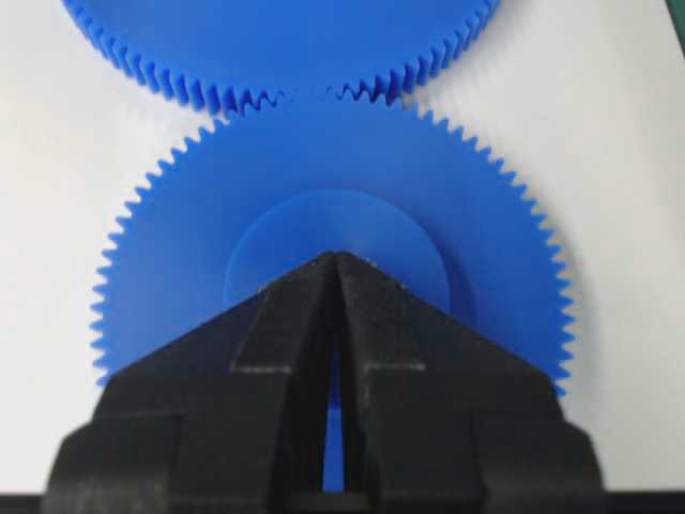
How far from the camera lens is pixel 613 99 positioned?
0.643 ft

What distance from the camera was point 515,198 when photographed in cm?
17.5

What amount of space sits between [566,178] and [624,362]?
0.169 feet

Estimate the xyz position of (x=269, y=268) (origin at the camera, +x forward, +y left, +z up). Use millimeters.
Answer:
(169, 17, 0)

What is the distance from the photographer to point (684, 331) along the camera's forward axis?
0.183 metres

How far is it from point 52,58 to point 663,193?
0.577 feet

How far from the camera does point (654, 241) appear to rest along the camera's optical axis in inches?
7.40

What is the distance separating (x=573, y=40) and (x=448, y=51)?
0.040 metres

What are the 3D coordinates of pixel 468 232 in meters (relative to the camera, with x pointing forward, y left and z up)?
(0.174, -0.032, 0.009)

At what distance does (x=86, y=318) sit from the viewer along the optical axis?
0.183 metres

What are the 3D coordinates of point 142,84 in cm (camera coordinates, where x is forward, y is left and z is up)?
(19.3, 5.4, 5.1)

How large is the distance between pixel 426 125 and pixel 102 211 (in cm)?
9.0

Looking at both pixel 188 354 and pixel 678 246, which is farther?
pixel 678 246

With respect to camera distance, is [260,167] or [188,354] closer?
[188,354]

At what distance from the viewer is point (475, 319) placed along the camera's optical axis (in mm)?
172

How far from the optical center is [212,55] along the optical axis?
7.14 inches

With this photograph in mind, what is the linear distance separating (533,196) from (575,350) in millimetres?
43

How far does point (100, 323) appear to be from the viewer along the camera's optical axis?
17.1cm

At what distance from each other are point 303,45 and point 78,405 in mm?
111

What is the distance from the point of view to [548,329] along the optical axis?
17.3 cm
